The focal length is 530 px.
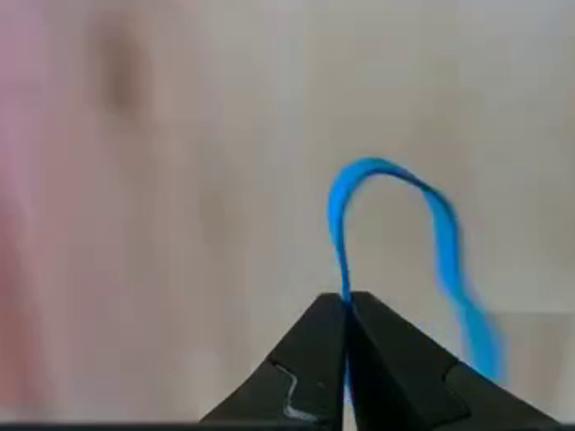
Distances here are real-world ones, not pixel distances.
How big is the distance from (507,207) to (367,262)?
0.155 ft

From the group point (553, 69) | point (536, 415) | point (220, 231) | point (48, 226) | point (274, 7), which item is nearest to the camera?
point (536, 415)

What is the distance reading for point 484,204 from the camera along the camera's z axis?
0.160m

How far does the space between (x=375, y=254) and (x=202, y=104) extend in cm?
7.7

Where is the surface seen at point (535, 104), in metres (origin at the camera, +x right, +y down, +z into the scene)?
(0.072, -0.032, 0.151)

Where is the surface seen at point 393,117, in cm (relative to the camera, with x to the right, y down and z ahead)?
(3.3, -3.0, 16.4)

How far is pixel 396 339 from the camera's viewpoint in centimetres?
8.1

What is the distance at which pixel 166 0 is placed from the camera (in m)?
0.179

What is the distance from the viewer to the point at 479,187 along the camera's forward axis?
0.160 m

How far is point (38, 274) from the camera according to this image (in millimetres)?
216

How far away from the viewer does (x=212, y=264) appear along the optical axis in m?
0.192

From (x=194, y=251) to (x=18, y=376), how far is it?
4.22 inches

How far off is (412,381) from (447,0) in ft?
0.407

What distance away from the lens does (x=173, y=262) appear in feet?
0.645

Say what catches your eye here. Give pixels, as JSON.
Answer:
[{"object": "thin blue rubber band", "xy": [448, 238]}]

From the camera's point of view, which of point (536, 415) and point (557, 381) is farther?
point (557, 381)

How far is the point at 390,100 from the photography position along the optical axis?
163 mm

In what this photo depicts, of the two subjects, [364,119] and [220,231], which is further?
[220,231]
